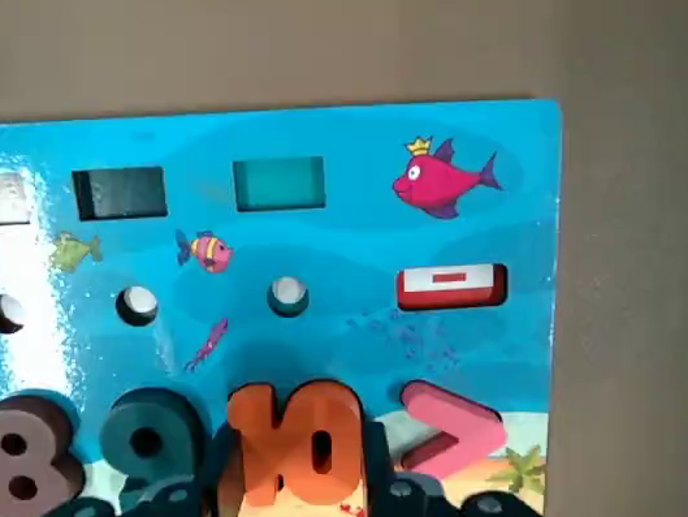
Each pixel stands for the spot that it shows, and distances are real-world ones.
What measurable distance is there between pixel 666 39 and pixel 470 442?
0.433 ft

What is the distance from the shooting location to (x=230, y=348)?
0.500ft

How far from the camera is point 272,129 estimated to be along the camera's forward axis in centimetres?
14.1

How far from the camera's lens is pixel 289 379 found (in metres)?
0.155

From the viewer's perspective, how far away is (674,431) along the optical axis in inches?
6.71

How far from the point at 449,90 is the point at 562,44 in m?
0.034

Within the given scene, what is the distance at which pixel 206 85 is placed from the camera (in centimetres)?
14.0

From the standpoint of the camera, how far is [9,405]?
0.483 feet

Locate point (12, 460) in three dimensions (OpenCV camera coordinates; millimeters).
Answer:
(-100, 61, 148)

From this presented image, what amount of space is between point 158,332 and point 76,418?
3.9 cm

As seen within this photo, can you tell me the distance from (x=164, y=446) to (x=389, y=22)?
0.138m

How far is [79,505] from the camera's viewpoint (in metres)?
0.100

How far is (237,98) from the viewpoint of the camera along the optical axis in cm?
14.1

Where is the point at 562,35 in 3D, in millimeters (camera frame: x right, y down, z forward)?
(62, -63, 144)

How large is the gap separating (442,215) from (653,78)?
0.072 metres

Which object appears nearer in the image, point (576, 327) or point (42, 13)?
point (42, 13)

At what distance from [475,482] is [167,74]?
158 mm

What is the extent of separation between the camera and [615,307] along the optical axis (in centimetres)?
16.0

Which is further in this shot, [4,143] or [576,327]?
[576,327]

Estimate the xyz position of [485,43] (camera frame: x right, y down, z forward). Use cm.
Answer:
(4.0, -6.0, 14.3)
